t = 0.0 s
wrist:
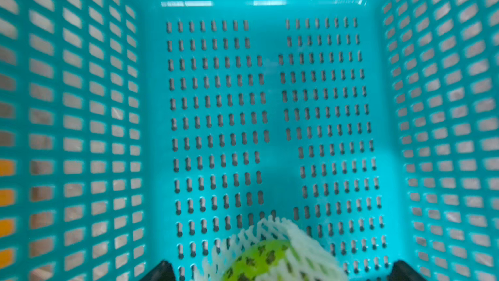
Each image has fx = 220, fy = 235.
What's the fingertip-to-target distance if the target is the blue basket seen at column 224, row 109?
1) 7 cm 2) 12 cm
2
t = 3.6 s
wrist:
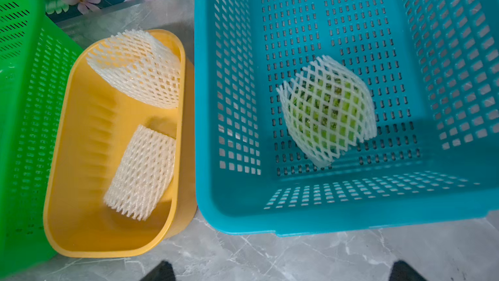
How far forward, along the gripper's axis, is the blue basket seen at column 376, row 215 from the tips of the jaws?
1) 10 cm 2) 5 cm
2
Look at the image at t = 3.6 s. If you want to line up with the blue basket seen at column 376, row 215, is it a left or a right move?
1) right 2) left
1
